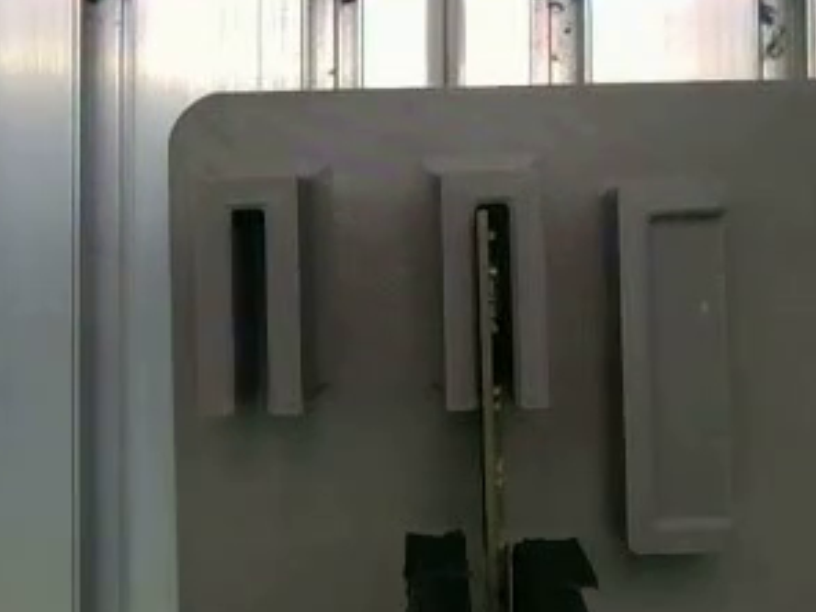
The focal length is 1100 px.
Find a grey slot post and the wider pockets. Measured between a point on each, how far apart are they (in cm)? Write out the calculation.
Grey slot post: at (461, 293), depth ≈ 16.6 cm
Wider pockets: at (676, 362), depth ≈ 17.4 cm
Gap across the image ≈ 3.7 cm
Depth gap = 17.4 - 16.6 = 0.8 cm
Distance = √(gap across the image² + depth gap²) = √(3.7² + 0.8²) = 3.8 cm
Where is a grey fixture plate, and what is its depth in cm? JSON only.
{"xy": [370, 497], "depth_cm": 18.2}
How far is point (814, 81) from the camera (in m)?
0.19
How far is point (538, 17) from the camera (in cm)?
19.4
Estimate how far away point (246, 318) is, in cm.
16.3
